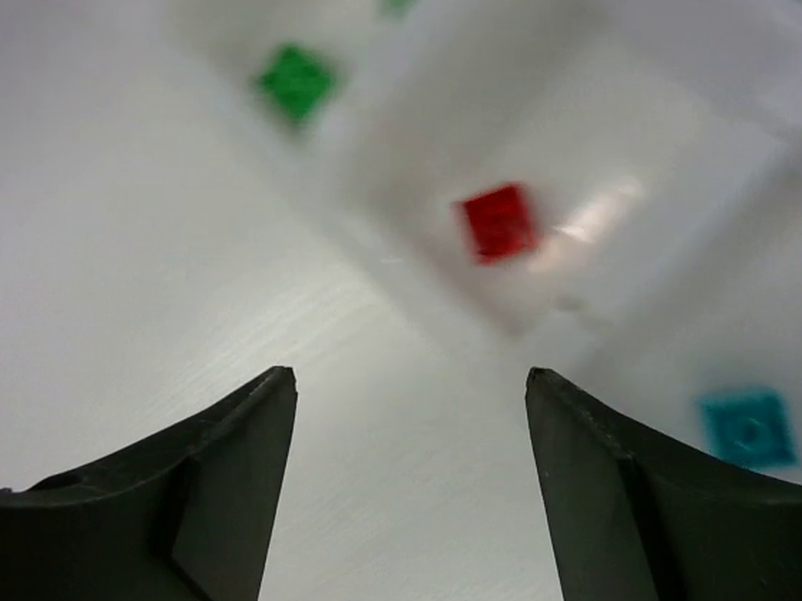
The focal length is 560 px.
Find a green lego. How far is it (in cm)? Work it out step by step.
Position in the image: (297, 81)
Edges: (276, 103), (315, 57)
Size in pixels = √((315 − 276)² + (103 − 57)²) = 60 px
Physical size ≈ 3.2 cm
Distance = focal length × physical size / size in pixels = 560 × 3.2 / 60 = 29.9 cm
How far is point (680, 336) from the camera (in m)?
0.26
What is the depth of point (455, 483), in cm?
28.7
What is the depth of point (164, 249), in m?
0.33
